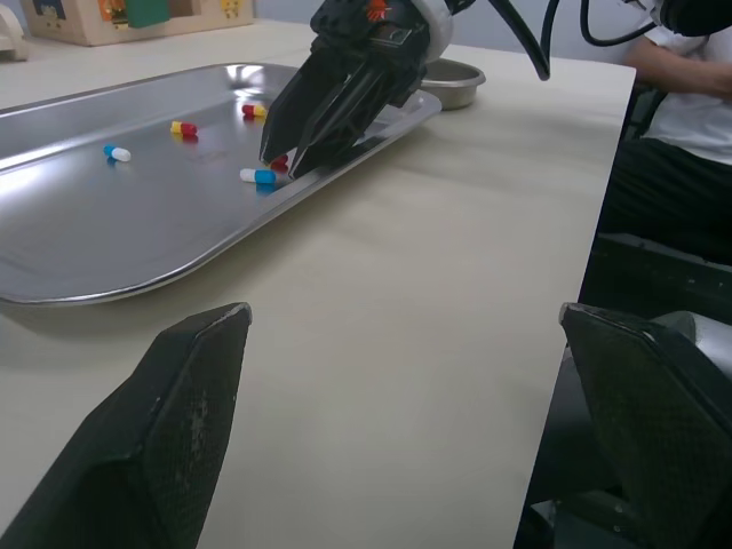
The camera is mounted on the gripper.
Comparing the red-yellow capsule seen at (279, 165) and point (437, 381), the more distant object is the red-yellow capsule seen at (279, 165).
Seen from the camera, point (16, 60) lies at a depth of 0.465 meters.
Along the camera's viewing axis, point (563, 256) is 0.208 meters out.
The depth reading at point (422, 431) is 0.127 meters.
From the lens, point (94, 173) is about 0.258 meters away.
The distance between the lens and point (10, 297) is 0.128 meters.
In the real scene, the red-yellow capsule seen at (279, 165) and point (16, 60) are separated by 0.406 meters, point to point.
